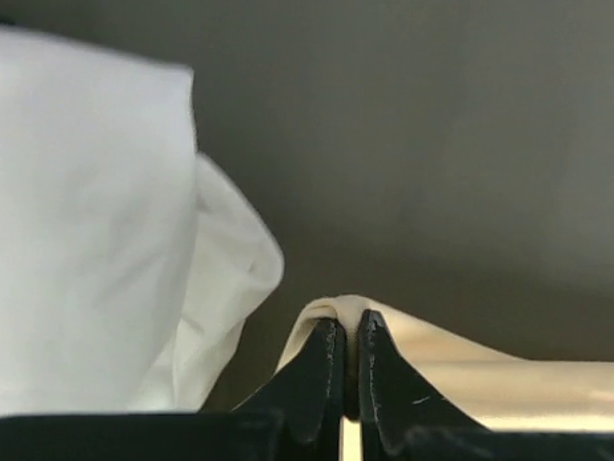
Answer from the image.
nearer the camera? the surface at x=172, y=303 or the surface at x=227, y=80 -> The surface at x=172, y=303
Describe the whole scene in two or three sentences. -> A black gripper is pinching a fold of pale peach fabric at the bottom of the view. A white piece of fabric lies on the left. Both are on a plain dark grey surface.
Estimate depth: the peach cloth at x=556, y=389. -> Approximately 8.9 inches
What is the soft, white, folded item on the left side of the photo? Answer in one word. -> Cloth
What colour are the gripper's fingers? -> The gripper's fingers are black.
Is it the case that the surface at x=40, y=235 lies farther from the camera than the surface at x=541, y=17? Write 1 for yes and 0 for no. -> 0
Where along the depth axis is the surface at x=181, y=237, counting from the camera? -> Approximately 5.5 inches
